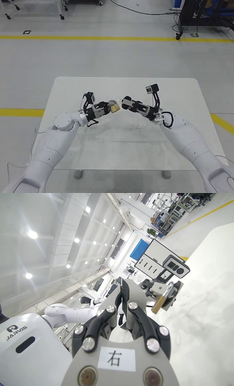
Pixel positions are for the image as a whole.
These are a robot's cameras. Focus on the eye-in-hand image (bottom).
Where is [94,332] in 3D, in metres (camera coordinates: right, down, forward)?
(-0.017, 0.038, 0.068)

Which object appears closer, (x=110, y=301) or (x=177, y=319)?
(x=110, y=301)

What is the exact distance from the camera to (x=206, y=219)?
1940 mm

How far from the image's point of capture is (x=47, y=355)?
1.038 feet

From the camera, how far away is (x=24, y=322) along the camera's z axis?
34.2cm

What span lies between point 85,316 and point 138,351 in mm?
557

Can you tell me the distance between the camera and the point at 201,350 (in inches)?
7.14

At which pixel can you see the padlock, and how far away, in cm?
(160, 302), 13.5 cm

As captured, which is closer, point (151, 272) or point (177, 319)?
point (177, 319)

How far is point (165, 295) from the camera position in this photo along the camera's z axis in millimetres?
137

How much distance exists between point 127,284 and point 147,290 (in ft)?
0.381

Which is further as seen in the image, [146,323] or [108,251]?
[108,251]

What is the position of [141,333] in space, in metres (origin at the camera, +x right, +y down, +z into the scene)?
(0.021, 0.043, 0.074)

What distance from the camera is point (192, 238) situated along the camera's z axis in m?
2.169

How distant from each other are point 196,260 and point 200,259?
2.9cm

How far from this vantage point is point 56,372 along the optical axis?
0.961ft

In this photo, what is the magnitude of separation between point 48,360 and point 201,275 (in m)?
0.689

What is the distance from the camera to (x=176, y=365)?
213mm
